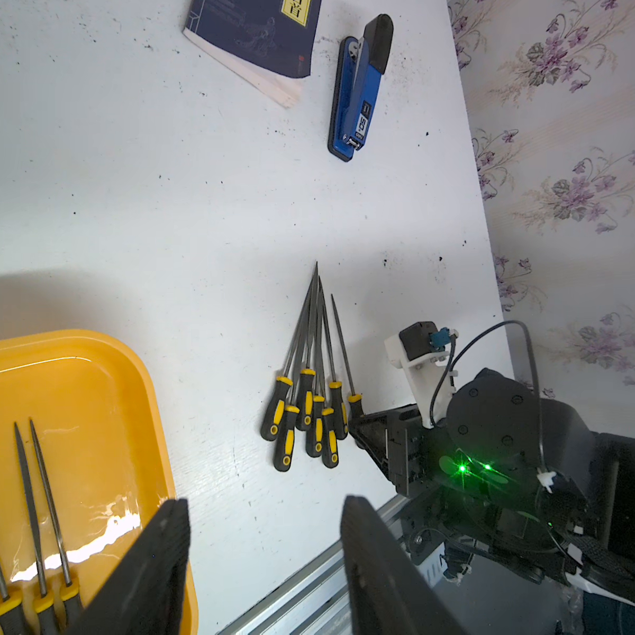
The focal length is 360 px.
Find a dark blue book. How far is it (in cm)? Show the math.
Location: (262, 34)
Opposite edges: (186, 35), (311, 54)
Size in pixels = sqrt((311 - 186)^2 + (54 - 35)^2) = 126 px
Real size: about 13.7 cm
Distance = focal length * real size / size in pixels = 360 * 13.7 / 126 = 39.1 cm
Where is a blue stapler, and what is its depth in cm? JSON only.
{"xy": [361, 56], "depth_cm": 43.2}
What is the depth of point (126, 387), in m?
0.282
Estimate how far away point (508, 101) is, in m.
0.637
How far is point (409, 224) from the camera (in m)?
0.516
